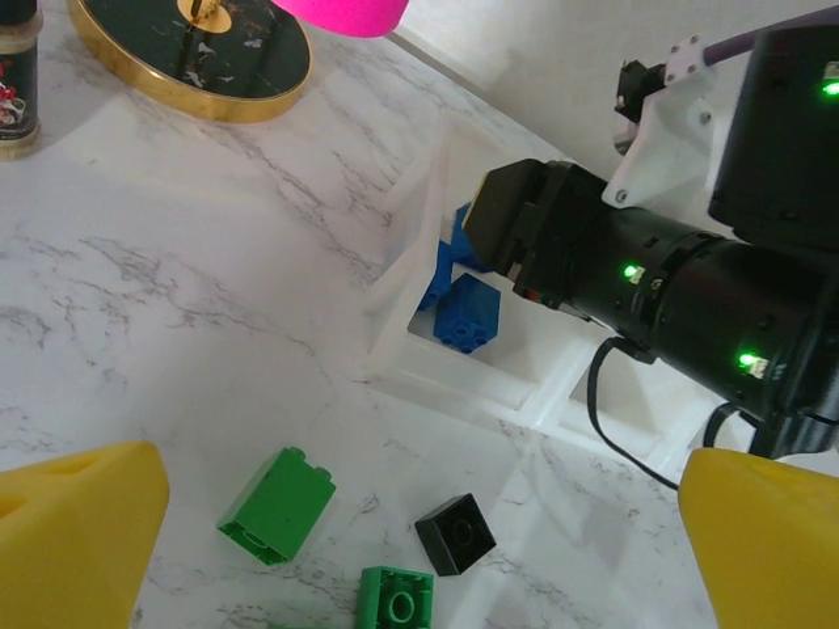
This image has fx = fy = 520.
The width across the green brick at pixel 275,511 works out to 0.047 m.
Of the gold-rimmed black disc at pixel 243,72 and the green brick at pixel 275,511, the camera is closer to the green brick.
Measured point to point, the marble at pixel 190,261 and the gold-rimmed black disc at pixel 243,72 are 0.146 m apart.
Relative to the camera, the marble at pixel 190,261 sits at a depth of 0.286 m.
